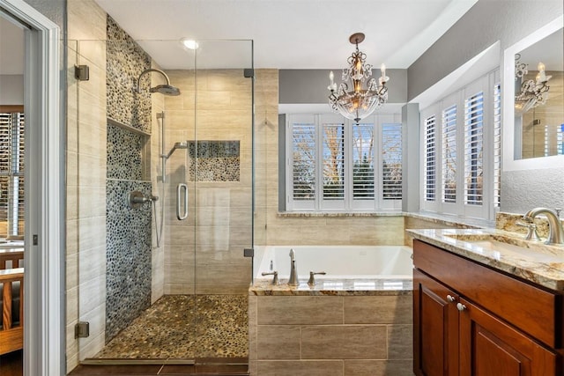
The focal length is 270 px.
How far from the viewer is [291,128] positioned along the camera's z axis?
323 cm

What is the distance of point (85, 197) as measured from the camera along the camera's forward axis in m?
1.87

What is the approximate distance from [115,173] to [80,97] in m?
0.56

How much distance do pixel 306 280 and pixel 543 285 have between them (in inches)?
47.0

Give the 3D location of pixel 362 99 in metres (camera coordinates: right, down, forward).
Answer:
(0.61, -0.67, 2.08)

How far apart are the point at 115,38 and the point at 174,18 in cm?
49

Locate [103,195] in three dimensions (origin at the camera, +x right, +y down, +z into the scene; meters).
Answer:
(-1.31, 0.05, 2.02)

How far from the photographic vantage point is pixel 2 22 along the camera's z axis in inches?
59.7

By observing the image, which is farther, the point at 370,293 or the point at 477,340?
the point at 370,293

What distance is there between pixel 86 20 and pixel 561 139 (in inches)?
112

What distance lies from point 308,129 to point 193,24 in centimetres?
157

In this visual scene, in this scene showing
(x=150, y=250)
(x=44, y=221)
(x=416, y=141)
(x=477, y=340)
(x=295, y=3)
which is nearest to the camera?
(x=477, y=340)

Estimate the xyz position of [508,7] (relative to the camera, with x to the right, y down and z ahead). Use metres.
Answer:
(1.33, -1.06, 1.61)

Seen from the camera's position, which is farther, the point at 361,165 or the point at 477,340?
the point at 361,165

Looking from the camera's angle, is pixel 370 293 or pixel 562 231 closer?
pixel 562 231

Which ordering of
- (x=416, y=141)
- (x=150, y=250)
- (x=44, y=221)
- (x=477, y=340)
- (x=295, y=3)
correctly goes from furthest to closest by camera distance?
(x=416, y=141), (x=150, y=250), (x=295, y=3), (x=44, y=221), (x=477, y=340)

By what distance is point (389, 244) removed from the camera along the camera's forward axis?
2.96 m

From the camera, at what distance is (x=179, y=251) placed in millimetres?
2320

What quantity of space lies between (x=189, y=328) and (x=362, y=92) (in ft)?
7.40

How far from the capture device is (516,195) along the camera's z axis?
5.12ft

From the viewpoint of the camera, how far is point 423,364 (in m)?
1.47

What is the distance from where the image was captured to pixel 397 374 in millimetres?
1629

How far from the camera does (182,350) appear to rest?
1946 mm
